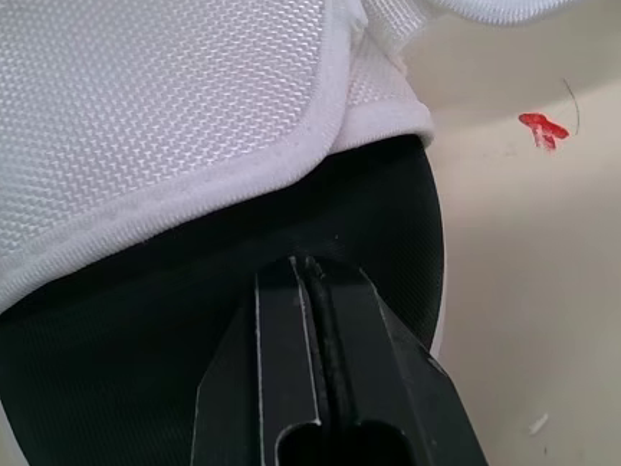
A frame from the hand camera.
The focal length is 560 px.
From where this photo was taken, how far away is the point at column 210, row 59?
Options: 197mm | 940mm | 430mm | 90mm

90mm

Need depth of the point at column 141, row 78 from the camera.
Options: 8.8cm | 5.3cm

8.8cm

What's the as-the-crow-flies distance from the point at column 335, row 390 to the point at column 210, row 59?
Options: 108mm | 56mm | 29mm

56mm

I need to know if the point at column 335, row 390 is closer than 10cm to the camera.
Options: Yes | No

Yes

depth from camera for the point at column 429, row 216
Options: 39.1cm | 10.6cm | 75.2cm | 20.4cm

10.6cm

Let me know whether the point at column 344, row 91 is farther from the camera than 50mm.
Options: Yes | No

Yes

